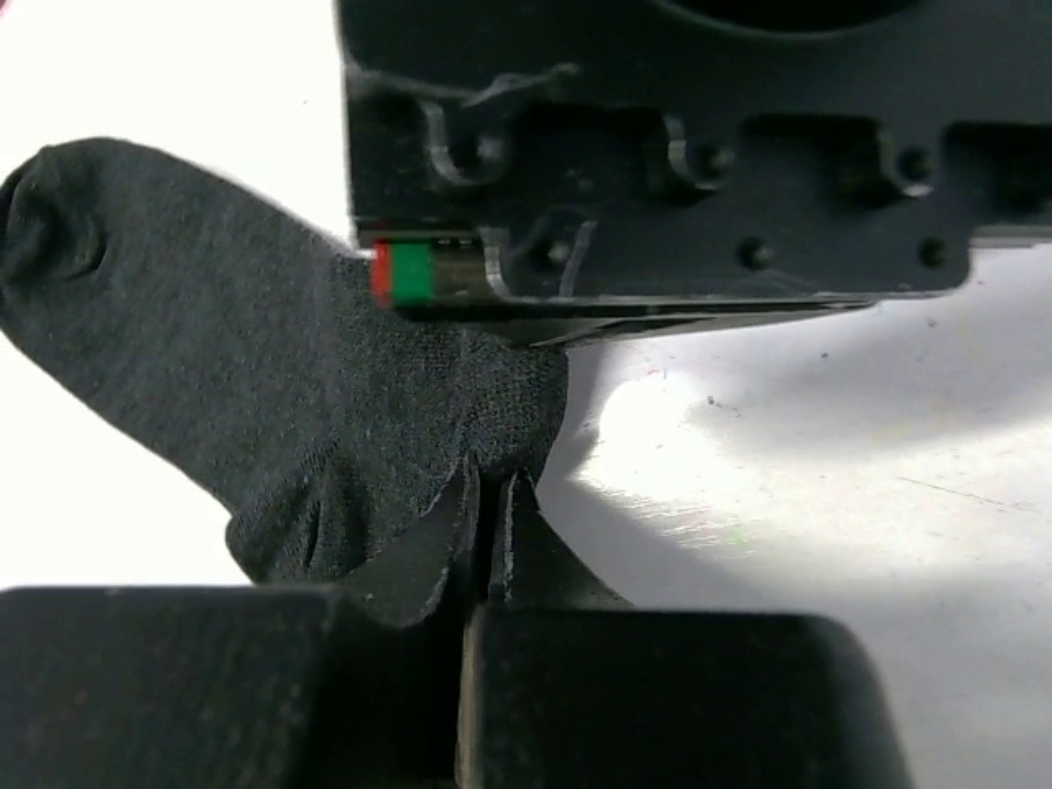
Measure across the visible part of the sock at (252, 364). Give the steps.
Real size ≈ 8.4 cm
Opposite edges: (194, 478), (319, 234)
Size in the image = √((319 − 194)² + (478 − 234)²) = 274 px
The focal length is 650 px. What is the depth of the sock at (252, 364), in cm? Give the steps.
Depth = focal length × real size ÷ size in the image = 650 × 8.4 ÷ 274 = 19.9 cm
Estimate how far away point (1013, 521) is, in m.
0.12
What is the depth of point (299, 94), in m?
0.20
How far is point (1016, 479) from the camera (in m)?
0.12
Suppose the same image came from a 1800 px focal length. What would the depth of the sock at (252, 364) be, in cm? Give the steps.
Depth = focal length × real size ÷ size in the image = 1800 × 8.4 ÷ 274 = 55.2 cm
